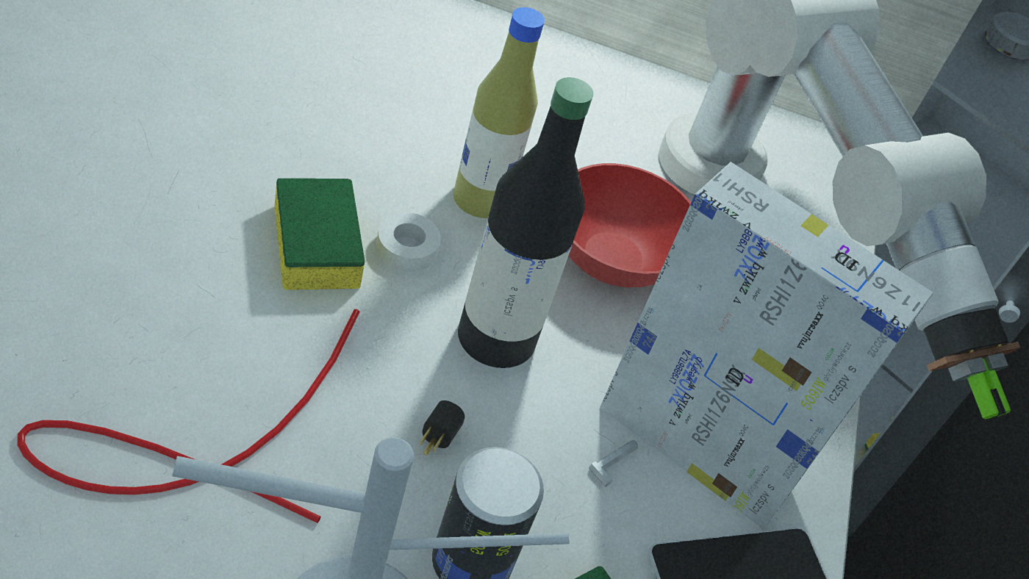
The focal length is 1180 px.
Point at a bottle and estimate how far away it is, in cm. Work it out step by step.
Pixel: (500, 116)
Edge pixels: (474, 105), (533, 119)
Size in the image = √((533 - 474)² + (119 - 105)²) = 61 px
Physical size ≈ 5.8 cm
Distance from the camera = focal length · physical size / size in the image = 1180 · 5.8 / 61 = 112.2 cm
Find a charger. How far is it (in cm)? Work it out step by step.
Pixel: (442, 425)
Edge pixels: (423, 453), (456, 405)
Size in the image = √((456 - 423)² + (453 - 405)²) = 58 px
Physical size ≈ 5.0 cm
Distance from the camera = focal length · physical size / size in the image = 1180 · 5.0 / 58 = 101.7 cm
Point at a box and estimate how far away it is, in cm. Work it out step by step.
Pixel: (757, 342)
Edge pixels: (658, 275), (848, 411)
Size in the image = √((848 - 658)² + (411 - 275)²) = 234 px
Physical size ≈ 18.1 cm
Distance from the camera = focal length · physical size / size in the image = 1180 · 18.1 / 234 = 91.3 cm
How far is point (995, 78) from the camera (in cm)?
181.8
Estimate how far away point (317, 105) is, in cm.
128.1
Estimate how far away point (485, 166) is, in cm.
116.7
